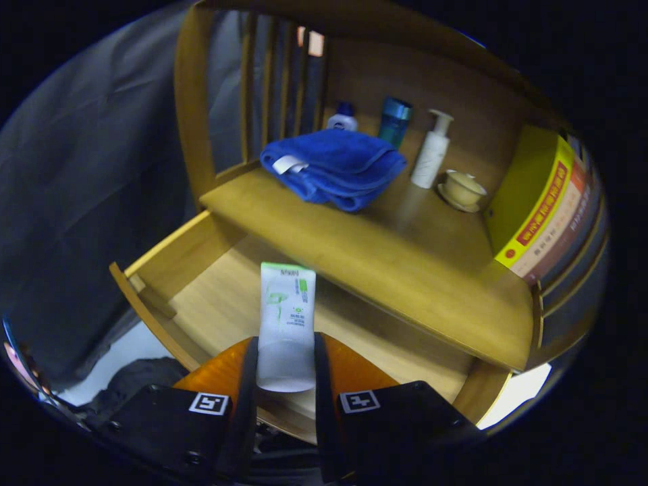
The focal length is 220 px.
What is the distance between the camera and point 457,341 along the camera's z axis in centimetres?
19.4

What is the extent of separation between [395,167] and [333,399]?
1.072 feet

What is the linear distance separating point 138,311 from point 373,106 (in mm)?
560

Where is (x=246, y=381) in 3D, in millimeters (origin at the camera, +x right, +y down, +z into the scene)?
(-32, 72, 77)

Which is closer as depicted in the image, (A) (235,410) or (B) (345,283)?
(A) (235,410)

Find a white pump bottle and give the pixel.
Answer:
(431,152)

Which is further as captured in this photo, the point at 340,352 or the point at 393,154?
the point at 393,154

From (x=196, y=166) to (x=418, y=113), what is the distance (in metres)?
0.424

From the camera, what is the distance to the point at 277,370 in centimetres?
9.9

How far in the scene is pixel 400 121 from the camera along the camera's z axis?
1.176 feet

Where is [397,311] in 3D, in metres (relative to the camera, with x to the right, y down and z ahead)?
(0.083, 0.084, 0.223)

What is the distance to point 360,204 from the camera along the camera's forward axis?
0.930ft

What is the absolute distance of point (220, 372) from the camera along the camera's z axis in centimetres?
8.1

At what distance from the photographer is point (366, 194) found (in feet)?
0.940

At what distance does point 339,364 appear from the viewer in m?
0.097

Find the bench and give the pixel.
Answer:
(389,269)

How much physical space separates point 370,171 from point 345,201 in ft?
0.210

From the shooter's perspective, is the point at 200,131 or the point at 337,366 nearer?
the point at 337,366

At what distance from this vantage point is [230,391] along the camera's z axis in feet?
0.216
